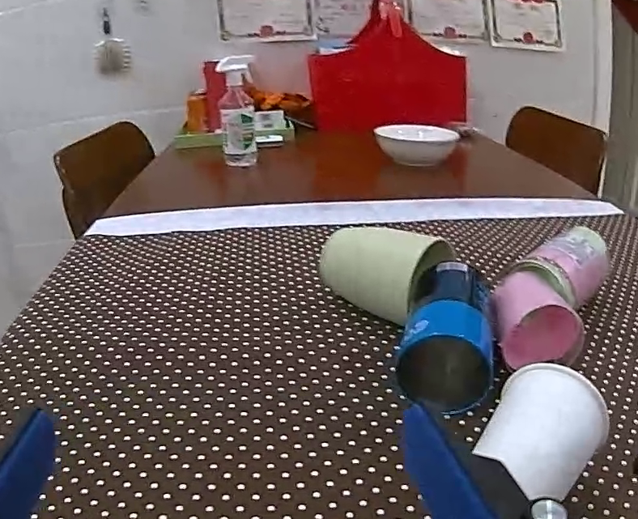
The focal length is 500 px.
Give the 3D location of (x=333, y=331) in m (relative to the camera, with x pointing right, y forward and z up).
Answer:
(0.013, 0.417, -0.060)

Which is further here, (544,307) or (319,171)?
(319,171)

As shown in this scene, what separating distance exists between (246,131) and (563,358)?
0.739 metres

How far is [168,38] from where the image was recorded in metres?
1.289

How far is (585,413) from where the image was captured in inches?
9.09

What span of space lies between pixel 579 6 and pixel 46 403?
1.788m

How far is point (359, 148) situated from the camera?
106.8 centimetres

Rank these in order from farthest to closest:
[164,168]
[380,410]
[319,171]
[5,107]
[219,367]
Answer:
[5,107] → [164,168] → [319,171] → [219,367] → [380,410]

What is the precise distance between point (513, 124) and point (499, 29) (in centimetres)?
32.5

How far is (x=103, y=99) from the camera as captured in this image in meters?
1.334

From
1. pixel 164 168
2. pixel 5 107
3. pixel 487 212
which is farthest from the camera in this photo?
pixel 5 107

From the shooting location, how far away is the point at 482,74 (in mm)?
1427

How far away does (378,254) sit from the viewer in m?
0.406

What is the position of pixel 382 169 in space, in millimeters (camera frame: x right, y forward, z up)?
(119, 904, 164)

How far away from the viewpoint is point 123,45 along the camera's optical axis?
1.278m

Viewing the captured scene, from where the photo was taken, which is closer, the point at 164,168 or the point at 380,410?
the point at 380,410

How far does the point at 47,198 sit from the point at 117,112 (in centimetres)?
38.3

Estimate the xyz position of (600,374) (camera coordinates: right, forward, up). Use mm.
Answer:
(234, 354, -89)

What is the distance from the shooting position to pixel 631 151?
7.122 ft

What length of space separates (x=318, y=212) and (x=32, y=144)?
1.160m

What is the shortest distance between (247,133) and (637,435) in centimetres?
82.9

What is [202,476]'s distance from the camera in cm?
27.0
